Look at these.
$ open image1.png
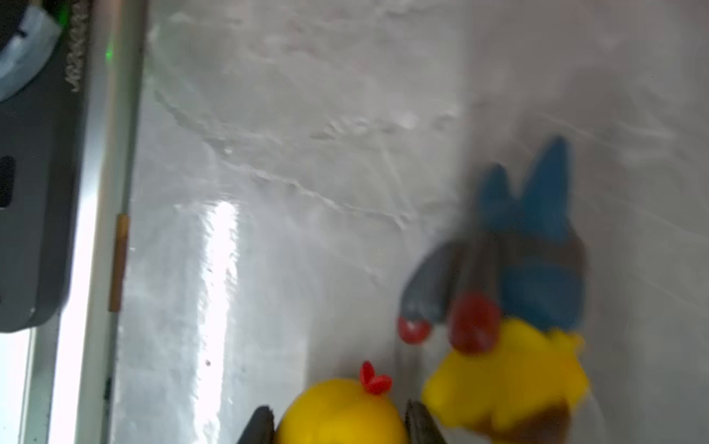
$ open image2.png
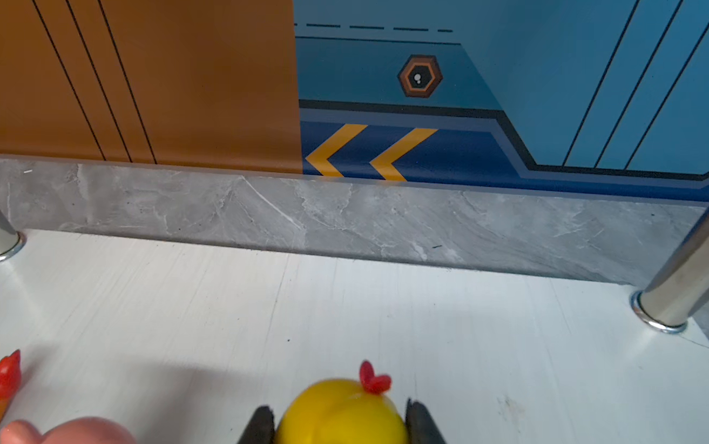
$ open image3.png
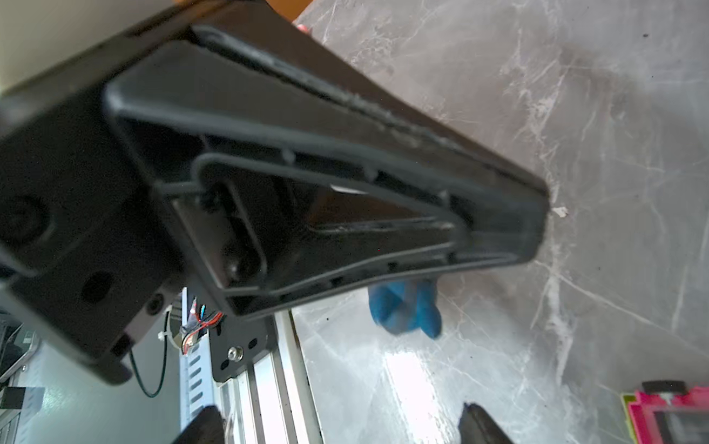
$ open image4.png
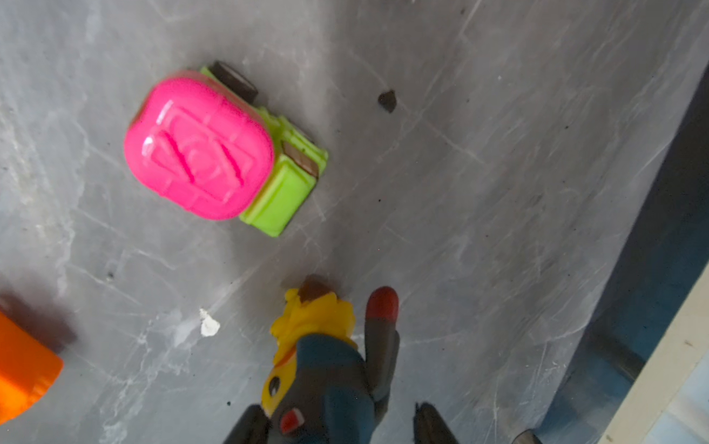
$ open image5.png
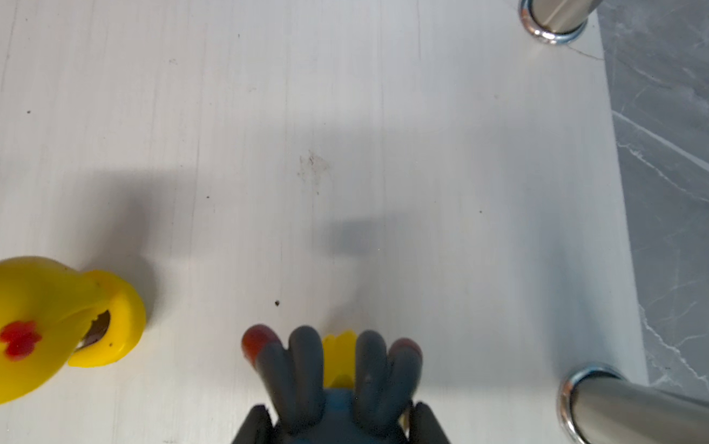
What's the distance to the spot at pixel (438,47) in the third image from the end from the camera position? Somewhere near 310 mm.
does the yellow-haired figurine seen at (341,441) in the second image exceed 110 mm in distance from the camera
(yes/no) no
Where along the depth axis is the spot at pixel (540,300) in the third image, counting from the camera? Estimated at 203 mm.
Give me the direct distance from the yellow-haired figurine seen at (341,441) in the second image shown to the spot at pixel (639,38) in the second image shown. I'd say 454 mm.
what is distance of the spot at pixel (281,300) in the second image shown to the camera I'd estimate 238 mm.
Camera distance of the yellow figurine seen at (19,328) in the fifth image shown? Looks like 98 mm.
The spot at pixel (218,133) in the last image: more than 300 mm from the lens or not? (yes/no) no
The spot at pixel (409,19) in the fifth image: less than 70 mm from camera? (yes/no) no
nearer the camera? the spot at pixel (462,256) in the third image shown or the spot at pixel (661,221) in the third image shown The closer one is the spot at pixel (462,256) in the third image shown.
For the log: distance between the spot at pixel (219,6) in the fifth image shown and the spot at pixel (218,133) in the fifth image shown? Around 58 mm.
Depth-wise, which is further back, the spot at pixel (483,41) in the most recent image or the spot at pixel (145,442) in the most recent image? The spot at pixel (483,41) in the most recent image sits farther back.
